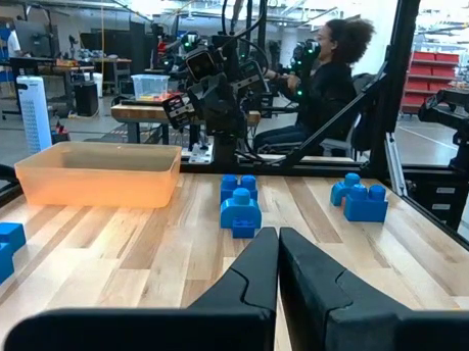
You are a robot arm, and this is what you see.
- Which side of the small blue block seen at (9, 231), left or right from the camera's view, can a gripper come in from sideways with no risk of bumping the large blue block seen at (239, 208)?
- Left
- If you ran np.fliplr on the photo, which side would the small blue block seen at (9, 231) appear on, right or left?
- Right
